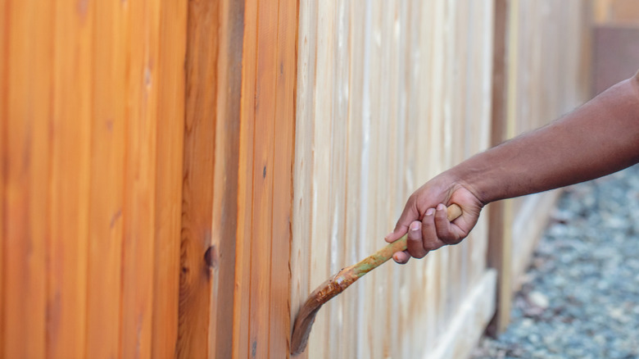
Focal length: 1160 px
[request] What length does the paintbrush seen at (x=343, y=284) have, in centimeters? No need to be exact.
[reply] About 26cm.
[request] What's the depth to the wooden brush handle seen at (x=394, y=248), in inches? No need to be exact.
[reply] About 56in.
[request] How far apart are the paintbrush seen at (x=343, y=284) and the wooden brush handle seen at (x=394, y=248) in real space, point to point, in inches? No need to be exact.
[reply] About 3in.
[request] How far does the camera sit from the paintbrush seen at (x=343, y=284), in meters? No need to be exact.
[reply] About 1.41m.
